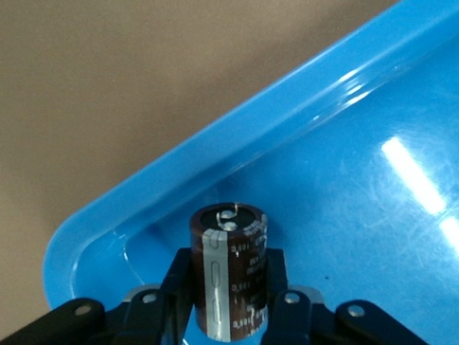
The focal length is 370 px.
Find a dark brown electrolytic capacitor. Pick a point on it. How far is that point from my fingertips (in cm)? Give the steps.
Where the fingertips would meet: at (229, 283), depth ≈ 16.4 cm
Dark brown electrolytic capacitor: at (228, 269), depth ≈ 13.3 cm
Forward = object depth - fingertip depth = 13.3 - 16.4 = -3.1 cm
Right of the fingertips ≈ 0.1 cm
Down from the fingertips ≈ -1.7 cm
Straight-line distance = √(forward² + right² + down²) = √((-3.1)² + 0.1² + (-1.7)²) = 3.5 cm
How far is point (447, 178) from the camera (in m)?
0.159
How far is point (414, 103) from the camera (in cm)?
15.5
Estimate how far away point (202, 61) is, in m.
0.161
